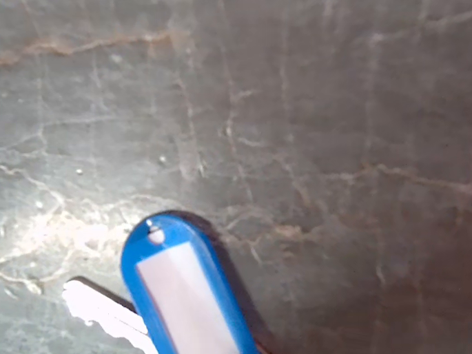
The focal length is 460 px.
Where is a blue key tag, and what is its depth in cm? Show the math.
Position in the image: (175, 278)
Endpoints: (151, 339), (236, 301)
Size in pixels = sqrt((236 - 151)^2 + (339 - 301)^2) = 93 px
Real size: about 2.2 cm
Depth = focal length * real size / size in pixels = 460 * 2.2 / 93 = 10.9 cm
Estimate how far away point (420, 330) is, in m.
0.10
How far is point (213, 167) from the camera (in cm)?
9.7
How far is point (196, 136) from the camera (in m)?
0.10
